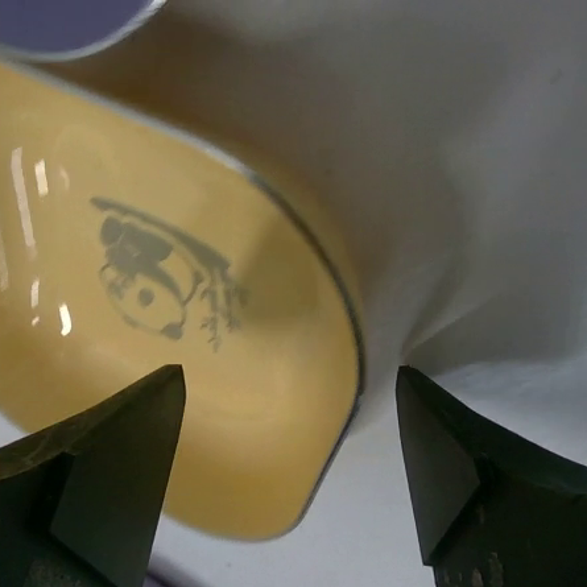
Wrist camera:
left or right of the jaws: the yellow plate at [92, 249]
I'm going with left.
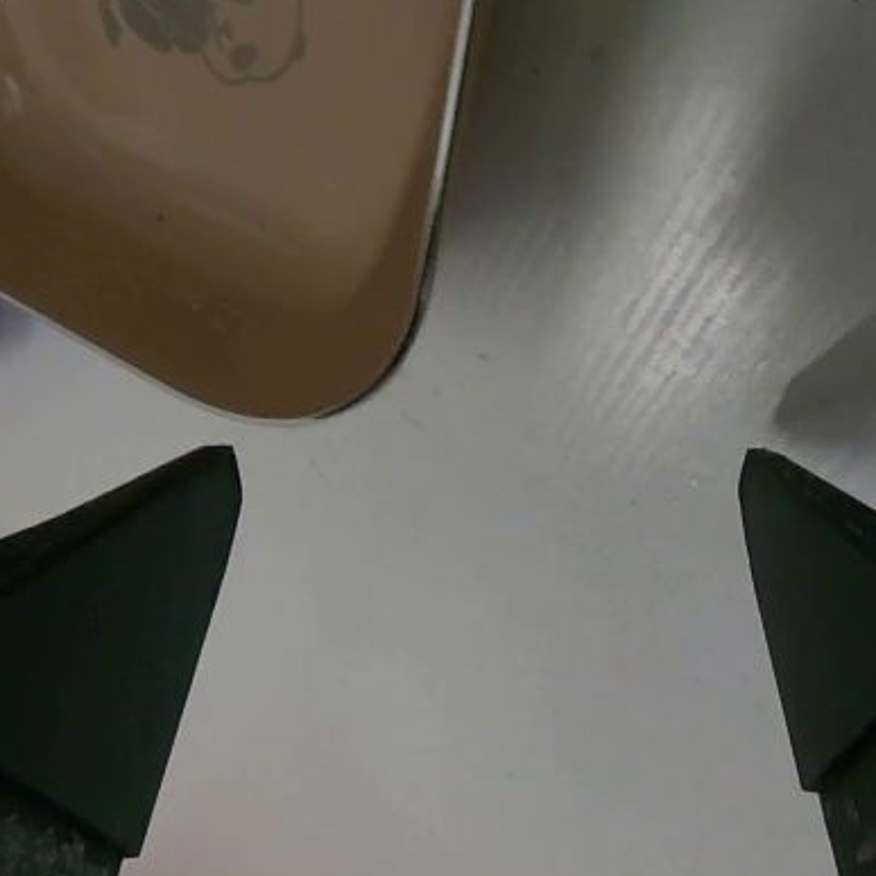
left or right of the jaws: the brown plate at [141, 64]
I'm going with left.
